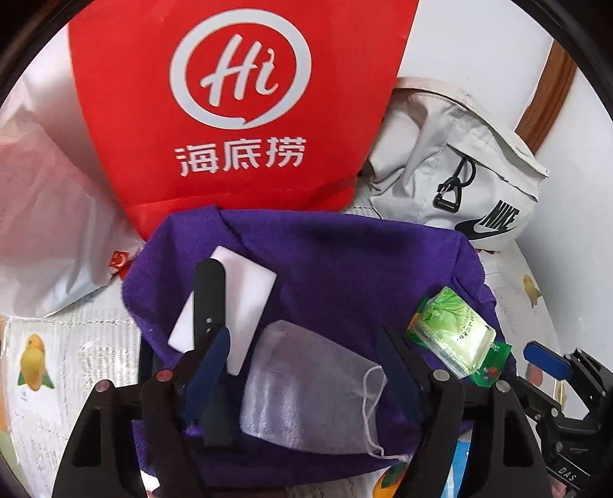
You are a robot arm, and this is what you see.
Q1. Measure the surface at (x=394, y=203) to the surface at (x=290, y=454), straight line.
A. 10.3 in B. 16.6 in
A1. A. 10.3 in

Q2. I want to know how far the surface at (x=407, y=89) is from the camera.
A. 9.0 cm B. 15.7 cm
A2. B. 15.7 cm

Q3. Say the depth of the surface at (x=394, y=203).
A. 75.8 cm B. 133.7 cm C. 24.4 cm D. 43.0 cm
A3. C. 24.4 cm

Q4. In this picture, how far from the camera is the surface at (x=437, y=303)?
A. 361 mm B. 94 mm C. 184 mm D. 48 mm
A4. C. 184 mm

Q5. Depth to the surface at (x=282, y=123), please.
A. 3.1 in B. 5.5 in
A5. B. 5.5 in

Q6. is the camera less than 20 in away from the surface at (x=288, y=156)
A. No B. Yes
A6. B. Yes

